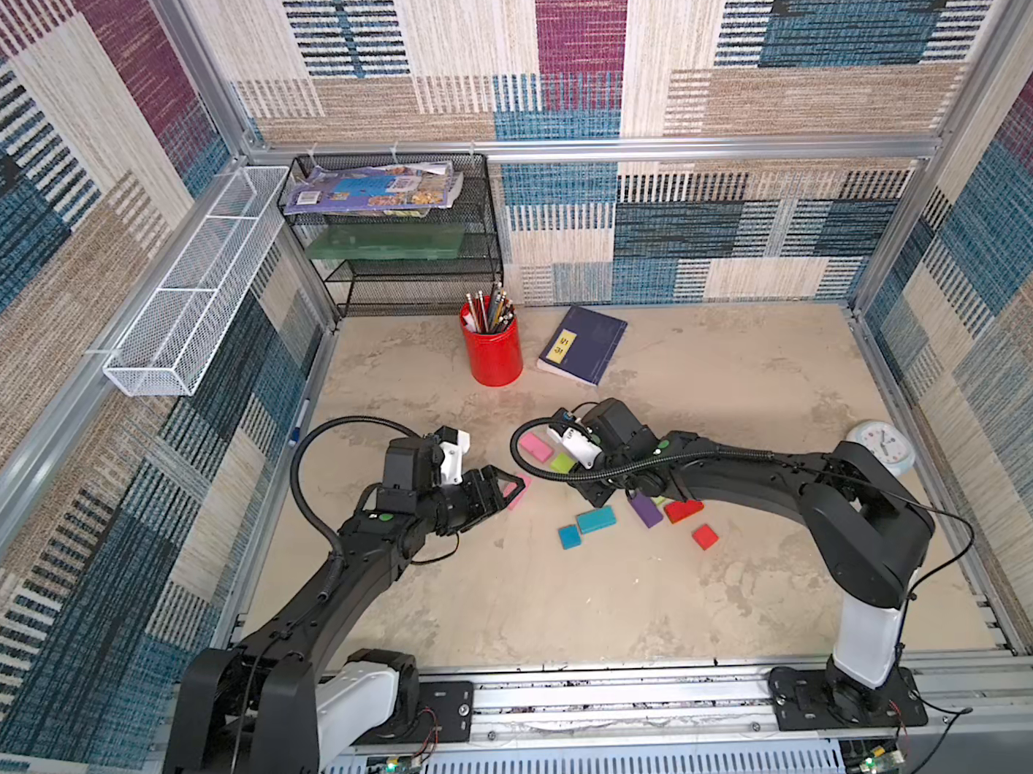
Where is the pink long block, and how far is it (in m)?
(534, 445), 0.998 m
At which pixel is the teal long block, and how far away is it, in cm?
(595, 520), 91.6 cm
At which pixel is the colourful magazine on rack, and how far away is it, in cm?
(392, 188), 84.9 cm
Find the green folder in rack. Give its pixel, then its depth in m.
(334, 242), 1.017 m
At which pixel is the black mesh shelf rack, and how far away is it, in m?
(377, 229), 1.065 m
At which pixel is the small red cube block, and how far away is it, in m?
(703, 535), 0.901 m
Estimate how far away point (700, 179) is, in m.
1.04
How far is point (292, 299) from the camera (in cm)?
112.7
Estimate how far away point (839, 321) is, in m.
1.22
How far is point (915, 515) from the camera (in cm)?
51.7
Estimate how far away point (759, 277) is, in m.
1.23
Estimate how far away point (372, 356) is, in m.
1.16
